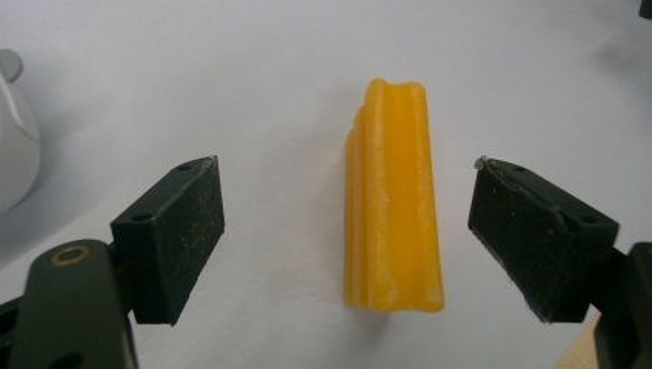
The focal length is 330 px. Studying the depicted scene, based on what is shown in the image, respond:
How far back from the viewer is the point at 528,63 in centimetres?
26.7

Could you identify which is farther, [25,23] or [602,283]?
[25,23]

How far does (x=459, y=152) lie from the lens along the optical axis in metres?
0.23

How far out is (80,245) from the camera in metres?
0.07

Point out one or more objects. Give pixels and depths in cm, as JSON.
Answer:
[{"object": "block", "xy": [394, 208], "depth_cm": 14.4}]

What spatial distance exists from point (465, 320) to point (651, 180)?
0.19m

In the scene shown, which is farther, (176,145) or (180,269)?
(176,145)

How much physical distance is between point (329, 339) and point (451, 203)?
4.53 inches

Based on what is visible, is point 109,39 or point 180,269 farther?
point 109,39

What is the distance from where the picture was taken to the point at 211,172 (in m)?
0.10

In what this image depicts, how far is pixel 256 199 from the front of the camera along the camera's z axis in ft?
0.68

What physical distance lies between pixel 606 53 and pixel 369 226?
289 millimetres

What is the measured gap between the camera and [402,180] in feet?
0.49

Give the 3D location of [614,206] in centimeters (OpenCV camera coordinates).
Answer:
(20.5, 1.6, 23.6)

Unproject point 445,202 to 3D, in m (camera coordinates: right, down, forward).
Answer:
(0.079, 0.012, 0.221)

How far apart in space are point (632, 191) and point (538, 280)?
240 mm

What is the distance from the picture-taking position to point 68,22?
0.23m

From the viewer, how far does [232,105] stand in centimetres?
22.6
